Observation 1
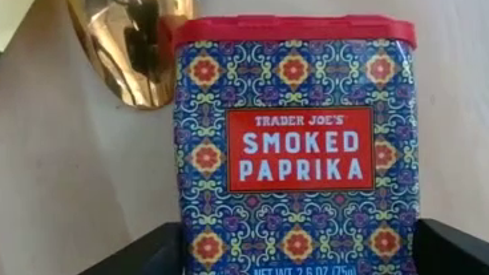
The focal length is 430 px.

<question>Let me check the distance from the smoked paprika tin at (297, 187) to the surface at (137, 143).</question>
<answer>I get 0.066 m.</answer>
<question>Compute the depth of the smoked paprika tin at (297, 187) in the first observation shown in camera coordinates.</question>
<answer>Looks like 0.098 m.</answer>
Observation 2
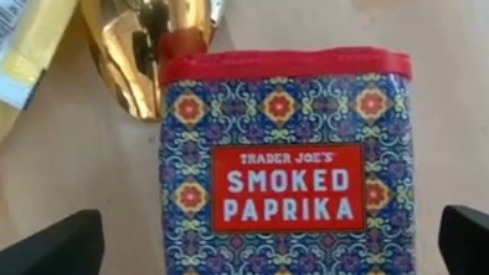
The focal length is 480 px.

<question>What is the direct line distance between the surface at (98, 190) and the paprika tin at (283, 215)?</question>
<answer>It's about 0.077 m.</answer>
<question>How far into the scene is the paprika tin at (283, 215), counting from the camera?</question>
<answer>That's 0.113 m.</answer>
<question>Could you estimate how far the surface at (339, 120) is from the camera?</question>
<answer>I'd estimate 0.116 m.</answer>
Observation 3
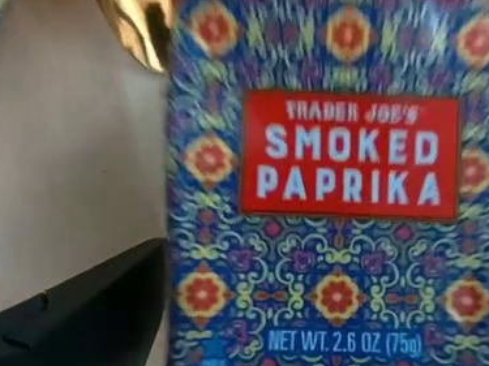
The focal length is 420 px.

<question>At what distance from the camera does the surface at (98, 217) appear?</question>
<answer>Approximately 0.119 m.</answer>
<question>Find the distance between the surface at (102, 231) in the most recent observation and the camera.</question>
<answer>It's about 0.119 m away.</answer>
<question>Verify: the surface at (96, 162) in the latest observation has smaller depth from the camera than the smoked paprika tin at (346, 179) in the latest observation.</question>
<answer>no</answer>
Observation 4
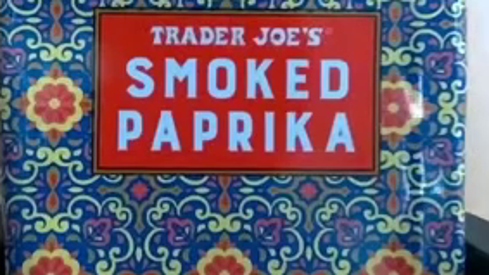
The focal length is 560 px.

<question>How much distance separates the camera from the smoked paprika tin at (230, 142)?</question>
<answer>Its depth is about 0.074 m.</answer>
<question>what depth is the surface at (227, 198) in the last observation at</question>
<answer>Estimated at 0.074 m.</answer>
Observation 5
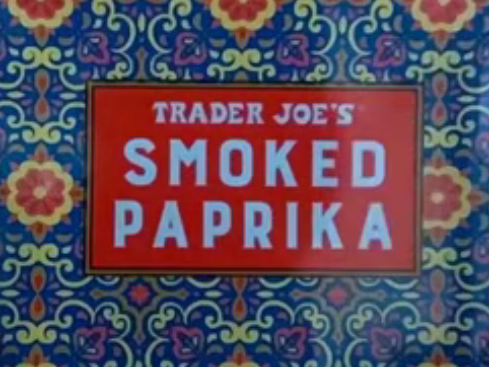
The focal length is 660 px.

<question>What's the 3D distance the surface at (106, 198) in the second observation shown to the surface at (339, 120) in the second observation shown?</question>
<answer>0.087 m</answer>
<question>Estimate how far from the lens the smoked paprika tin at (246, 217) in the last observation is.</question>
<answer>0.074 m from the camera.</answer>
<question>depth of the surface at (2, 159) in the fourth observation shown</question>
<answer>Close to 0.071 m.</answer>
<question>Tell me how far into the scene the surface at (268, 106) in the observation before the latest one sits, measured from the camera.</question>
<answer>About 0.075 m from the camera.</answer>
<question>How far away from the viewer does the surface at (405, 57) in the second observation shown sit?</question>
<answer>About 0.119 m from the camera.</answer>
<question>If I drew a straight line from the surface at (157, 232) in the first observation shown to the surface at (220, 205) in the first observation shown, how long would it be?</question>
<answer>Straight line: 0.016 m.</answer>
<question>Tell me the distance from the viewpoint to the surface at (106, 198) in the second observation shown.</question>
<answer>Maybe 0.162 m.</answer>
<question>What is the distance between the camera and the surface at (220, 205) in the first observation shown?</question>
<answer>The surface at (220, 205) in the first observation shown sits about 0.098 m away.</answer>
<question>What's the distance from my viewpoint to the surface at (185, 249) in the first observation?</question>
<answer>Its depth is about 0.097 m.</answer>
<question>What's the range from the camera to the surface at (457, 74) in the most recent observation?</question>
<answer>The camera is 0.077 m from the surface at (457, 74) in the most recent observation.</answer>
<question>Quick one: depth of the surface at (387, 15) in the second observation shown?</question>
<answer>It's 0.169 m away.</answer>
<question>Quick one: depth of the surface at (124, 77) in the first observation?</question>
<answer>Its depth is about 0.142 m.</answer>
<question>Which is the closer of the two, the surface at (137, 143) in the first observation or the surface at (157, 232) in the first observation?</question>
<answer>The surface at (157, 232) in the first observation is the nearer one.</answer>
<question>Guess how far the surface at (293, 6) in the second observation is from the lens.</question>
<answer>Close to 0.169 m.</answer>
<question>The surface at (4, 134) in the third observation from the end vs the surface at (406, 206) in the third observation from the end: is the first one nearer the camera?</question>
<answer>no</answer>
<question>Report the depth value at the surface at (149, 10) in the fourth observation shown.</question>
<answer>Roughly 0.073 m from the viewpoint.</answer>
